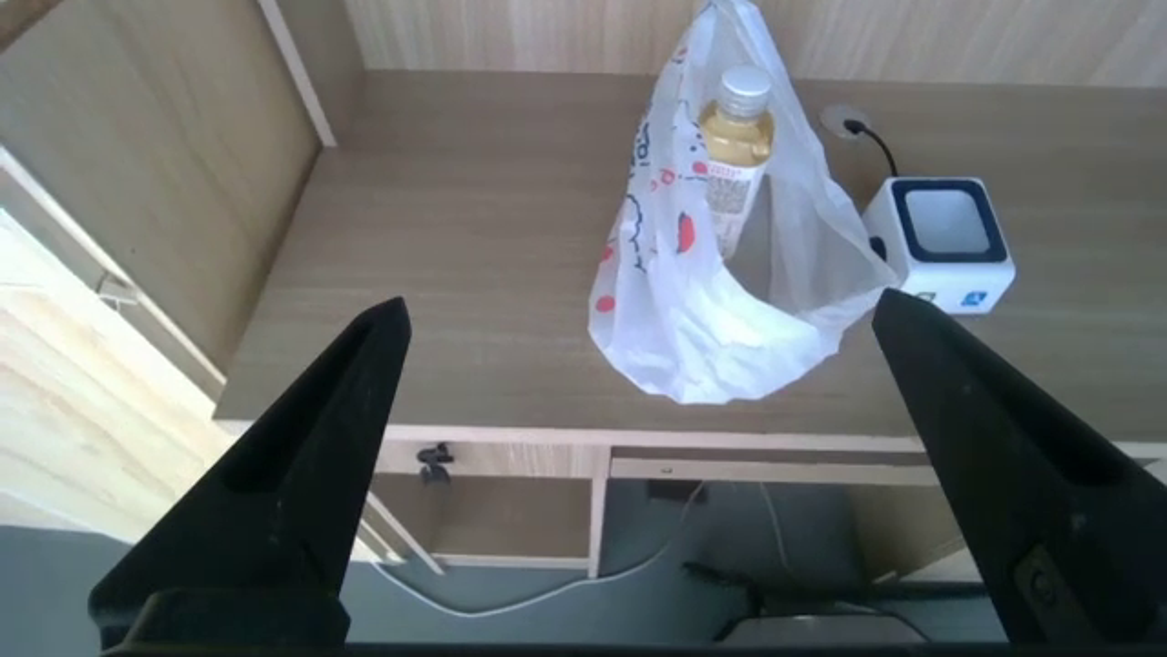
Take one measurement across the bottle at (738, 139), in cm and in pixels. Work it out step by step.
Physical size ≈ 12.7 cm
Edge pixels: (732, 68), (745, 223)
Apparent size = sqrt((745 - 732)^2 + (223 - 68)^2) = 156 px
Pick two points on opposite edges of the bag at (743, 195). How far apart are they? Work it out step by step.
Physical size ≈ 23.8 cm
Edge pixels: (599, 270), (823, 155)
Apparent size = sqrt((823 - 599)^2 + (270 - 155)^2) = 252 px
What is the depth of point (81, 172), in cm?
38.4
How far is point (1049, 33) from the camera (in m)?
0.681
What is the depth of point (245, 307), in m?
0.561
